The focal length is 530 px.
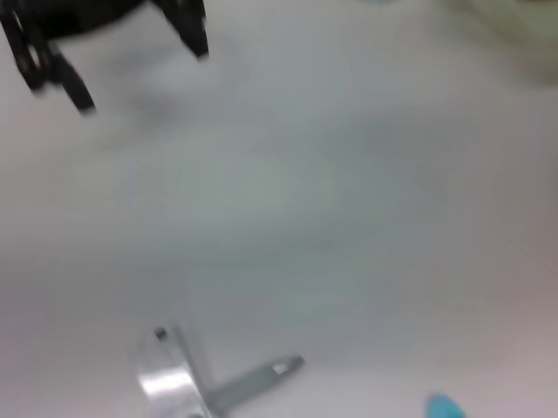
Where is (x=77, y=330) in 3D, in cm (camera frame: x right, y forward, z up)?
(-12.0, 30.7, -6.9)

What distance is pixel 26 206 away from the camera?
0.356 m

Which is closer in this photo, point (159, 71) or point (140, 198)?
point (140, 198)

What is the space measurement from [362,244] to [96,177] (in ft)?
0.611

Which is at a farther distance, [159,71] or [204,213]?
[159,71]

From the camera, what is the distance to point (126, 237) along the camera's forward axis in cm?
33.6

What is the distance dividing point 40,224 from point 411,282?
23.8 cm

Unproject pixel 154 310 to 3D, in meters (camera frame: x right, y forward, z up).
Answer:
(-0.076, 0.309, -0.058)

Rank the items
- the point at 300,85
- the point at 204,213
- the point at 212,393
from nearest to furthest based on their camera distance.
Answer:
the point at 212,393
the point at 204,213
the point at 300,85

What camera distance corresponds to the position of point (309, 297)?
304 millimetres

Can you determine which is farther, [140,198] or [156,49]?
[156,49]

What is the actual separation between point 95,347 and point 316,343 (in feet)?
0.409

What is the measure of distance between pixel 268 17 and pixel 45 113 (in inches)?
7.42

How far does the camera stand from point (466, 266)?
0.304 metres

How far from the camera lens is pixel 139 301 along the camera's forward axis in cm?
31.3

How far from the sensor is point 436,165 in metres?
0.342

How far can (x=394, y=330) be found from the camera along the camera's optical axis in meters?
0.289

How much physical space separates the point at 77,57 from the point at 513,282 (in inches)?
14.21

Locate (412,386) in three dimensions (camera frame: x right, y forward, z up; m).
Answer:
(0.066, 0.274, -0.091)

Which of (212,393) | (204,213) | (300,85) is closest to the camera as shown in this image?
(212,393)

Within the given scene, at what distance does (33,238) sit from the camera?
0.342 m

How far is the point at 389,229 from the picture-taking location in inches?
12.65

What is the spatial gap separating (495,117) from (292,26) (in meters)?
0.173
